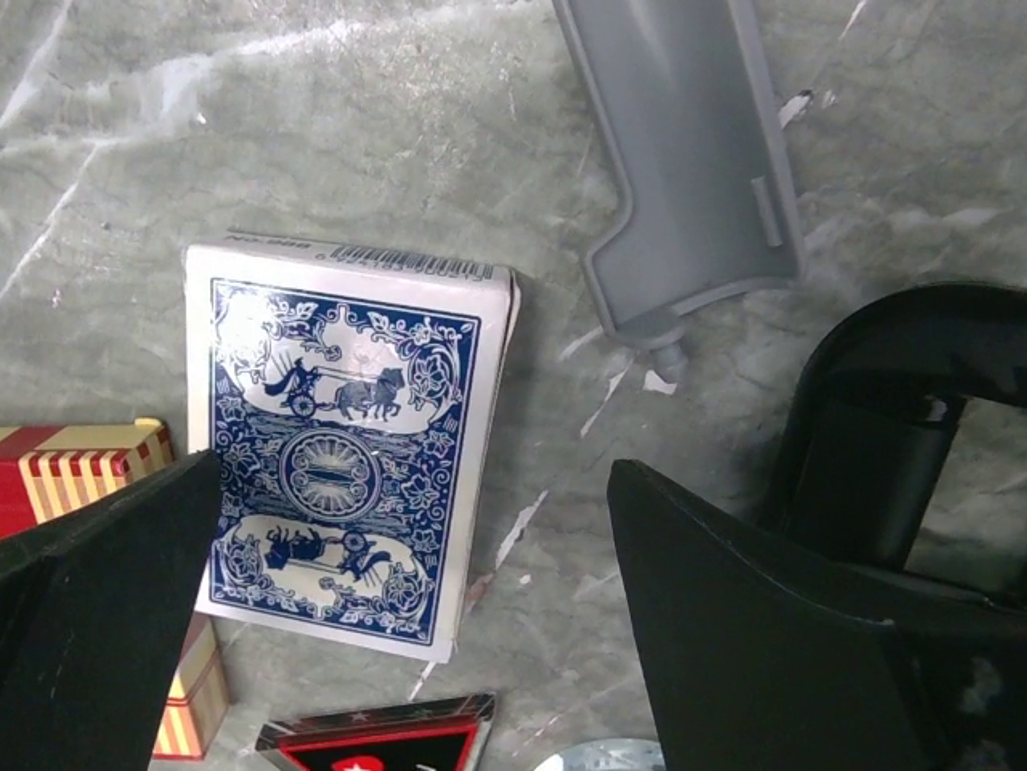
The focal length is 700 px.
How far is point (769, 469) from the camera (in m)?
0.157
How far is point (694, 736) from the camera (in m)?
0.100
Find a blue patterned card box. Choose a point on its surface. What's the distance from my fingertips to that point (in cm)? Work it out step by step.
Where the fingertips would meet: pixel (410, 470), depth ≈ 14.9 cm
Blue patterned card box: pixel (347, 336), depth ≈ 13.9 cm
Forward = object depth - fingertip depth = 13.9 - 14.9 = -1.0 cm
Right of the fingertips ≈ -1.2 cm
Down from the fingertips ≈ -2.8 cm
Straight-line distance = √(forward² + right² + down²) = √((-1.0)² + (-1.2)² + (-2.8)²) = 3.2 cm
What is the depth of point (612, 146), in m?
0.132
